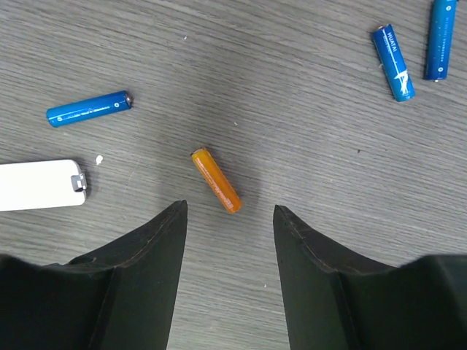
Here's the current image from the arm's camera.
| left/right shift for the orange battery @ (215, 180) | Left 0.3 inches. |
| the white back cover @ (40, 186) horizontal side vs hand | Left. |
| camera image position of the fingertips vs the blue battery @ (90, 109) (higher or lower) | Lower. |
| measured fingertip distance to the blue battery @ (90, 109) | 3.5 inches. |
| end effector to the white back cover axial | 0.6 inches. |
